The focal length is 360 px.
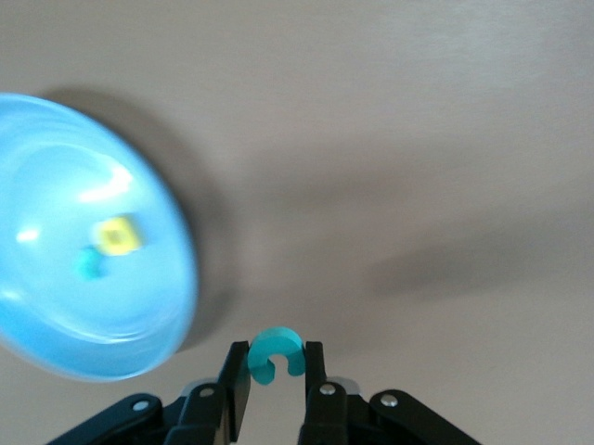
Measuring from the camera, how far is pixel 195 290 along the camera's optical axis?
0.247 metres

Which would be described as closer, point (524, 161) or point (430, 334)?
point (524, 161)

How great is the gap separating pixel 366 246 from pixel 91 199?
0.180 meters

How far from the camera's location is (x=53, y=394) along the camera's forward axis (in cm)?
32.7

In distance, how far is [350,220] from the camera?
206 millimetres

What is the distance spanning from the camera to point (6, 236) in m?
0.261

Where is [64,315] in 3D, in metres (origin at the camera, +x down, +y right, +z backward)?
(0.069, -0.182, -0.275)

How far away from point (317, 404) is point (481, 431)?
18.8 centimetres

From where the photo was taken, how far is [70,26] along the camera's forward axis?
0.205 meters

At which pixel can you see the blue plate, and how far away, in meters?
(56, 315), 0.276 meters

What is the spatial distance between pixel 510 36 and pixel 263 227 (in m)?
0.157

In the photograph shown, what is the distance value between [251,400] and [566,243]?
230 mm

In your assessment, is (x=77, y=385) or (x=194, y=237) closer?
(x=194, y=237)

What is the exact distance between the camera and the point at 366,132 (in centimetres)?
18.7

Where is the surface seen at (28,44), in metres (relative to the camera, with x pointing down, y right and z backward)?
(-0.109, -0.163, -0.215)

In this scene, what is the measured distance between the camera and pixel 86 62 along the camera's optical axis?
0.210m

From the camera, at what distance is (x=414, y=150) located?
0.185 m

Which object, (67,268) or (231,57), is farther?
(67,268)
